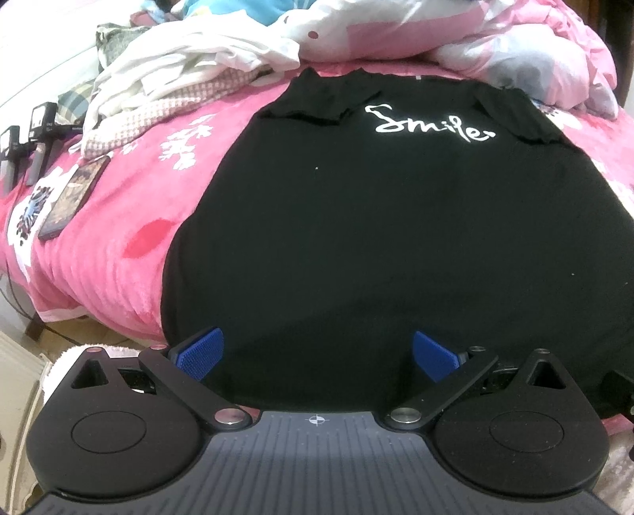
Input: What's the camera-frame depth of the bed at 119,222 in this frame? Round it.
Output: 10 in
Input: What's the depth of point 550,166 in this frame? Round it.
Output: 10 in
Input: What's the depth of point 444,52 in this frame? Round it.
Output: 17 in
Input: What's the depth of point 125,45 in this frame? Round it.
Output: 23 in
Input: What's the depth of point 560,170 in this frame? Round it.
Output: 10 in
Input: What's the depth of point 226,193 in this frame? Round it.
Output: 10 in
